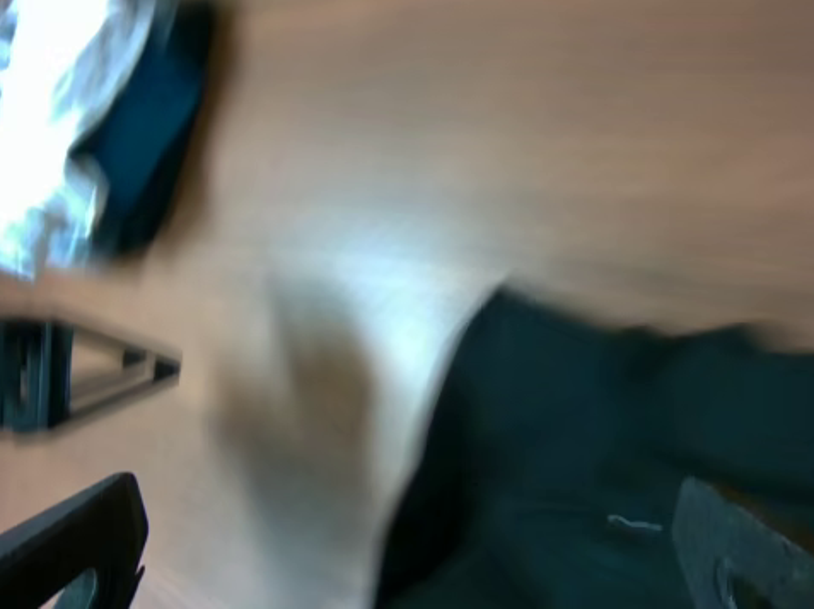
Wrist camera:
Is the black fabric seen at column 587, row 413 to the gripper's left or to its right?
right
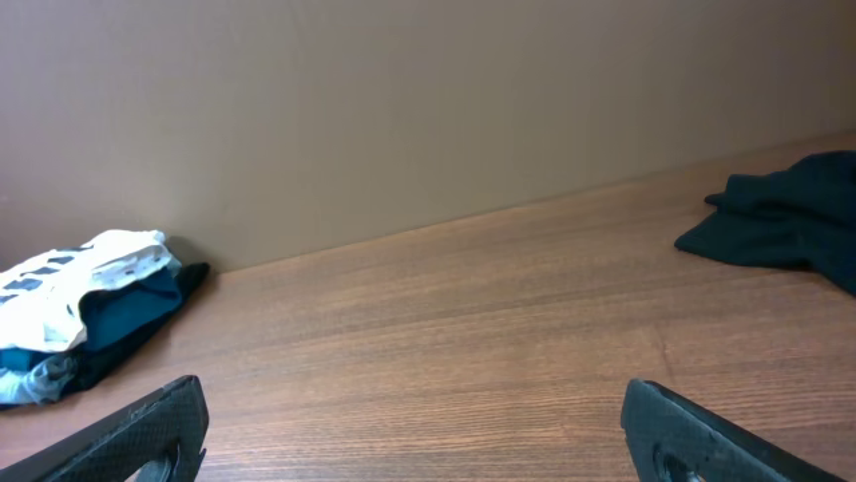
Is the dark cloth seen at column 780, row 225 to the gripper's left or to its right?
right
